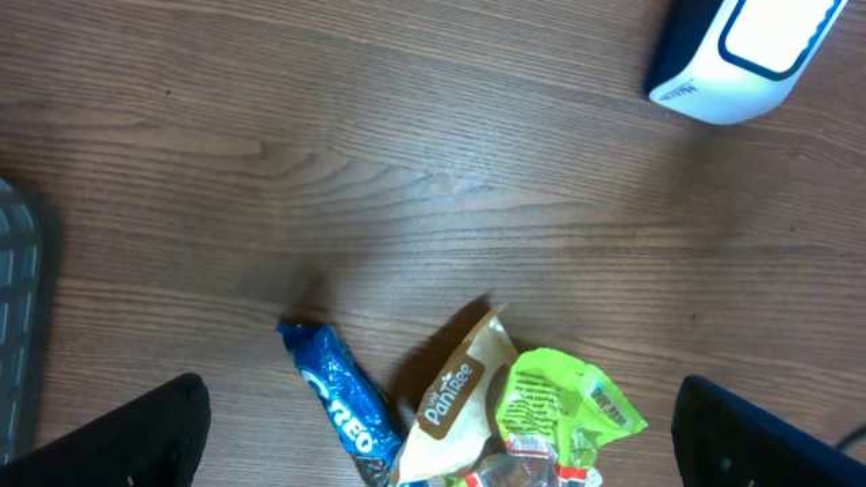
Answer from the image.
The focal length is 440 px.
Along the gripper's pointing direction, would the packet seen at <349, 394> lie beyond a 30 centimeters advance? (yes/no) no
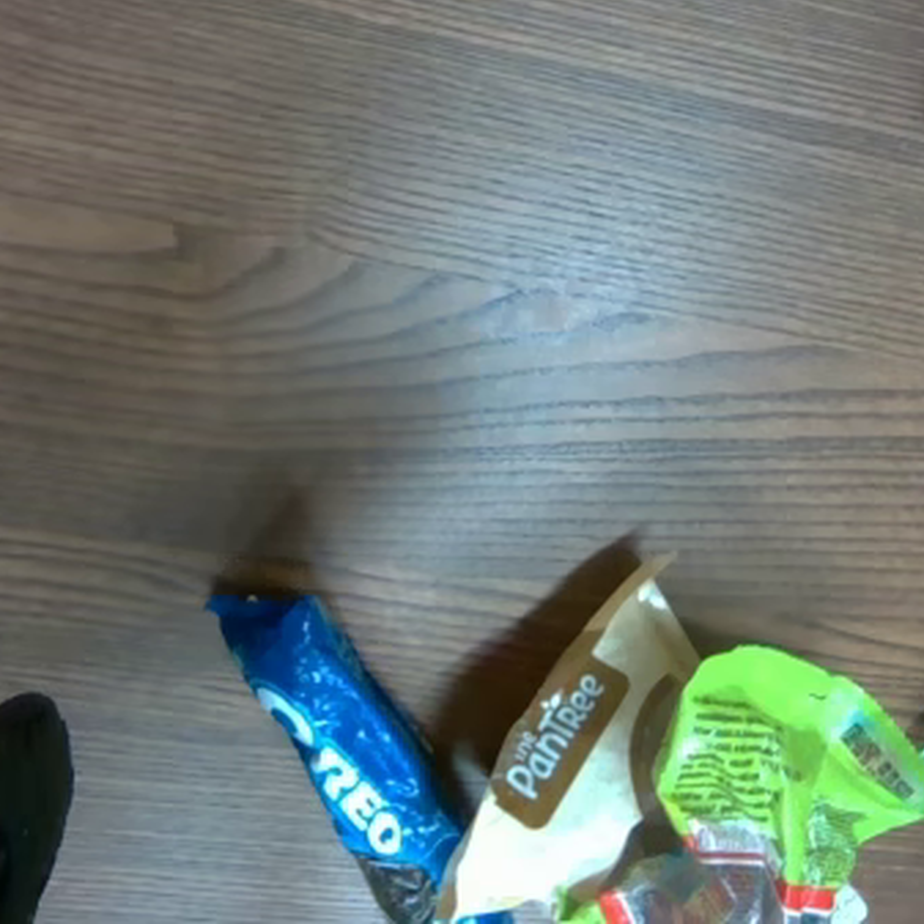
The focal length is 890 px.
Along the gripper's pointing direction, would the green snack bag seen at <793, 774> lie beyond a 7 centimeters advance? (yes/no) yes
